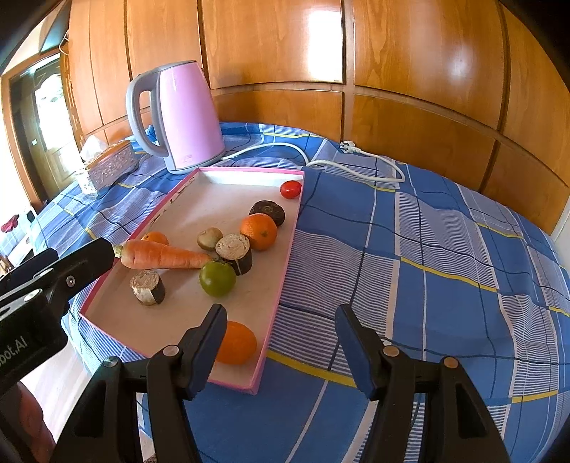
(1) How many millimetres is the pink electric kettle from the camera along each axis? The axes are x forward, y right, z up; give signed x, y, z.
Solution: (332, -184, 247)
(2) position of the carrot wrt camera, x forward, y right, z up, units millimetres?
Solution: (190, -112, -6)
